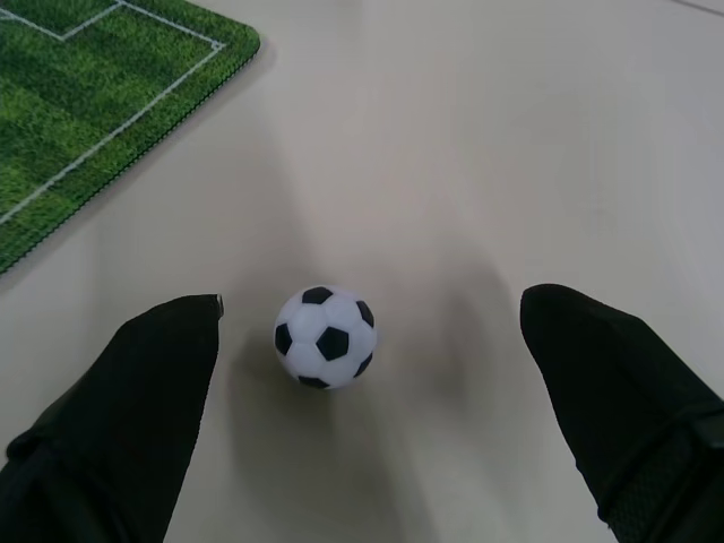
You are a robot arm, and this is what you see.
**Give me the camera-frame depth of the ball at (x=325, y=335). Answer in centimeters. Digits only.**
9.6

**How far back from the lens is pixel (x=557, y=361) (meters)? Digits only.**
0.086

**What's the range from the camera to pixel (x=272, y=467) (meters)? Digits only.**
0.099

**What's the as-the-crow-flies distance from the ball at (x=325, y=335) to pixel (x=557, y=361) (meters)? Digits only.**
0.047

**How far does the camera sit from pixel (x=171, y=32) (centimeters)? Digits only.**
16.3

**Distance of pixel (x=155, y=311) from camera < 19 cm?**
Yes

